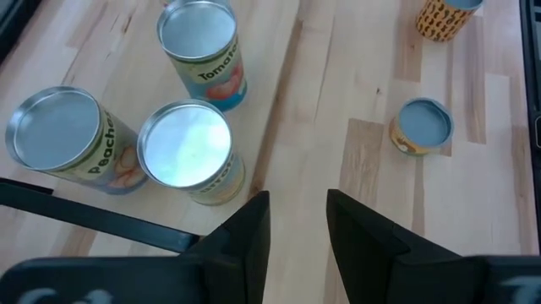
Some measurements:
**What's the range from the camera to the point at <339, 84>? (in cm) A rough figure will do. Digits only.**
38

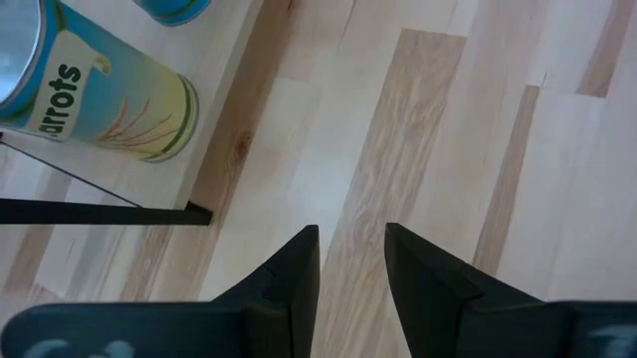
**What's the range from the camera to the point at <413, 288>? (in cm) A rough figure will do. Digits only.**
8

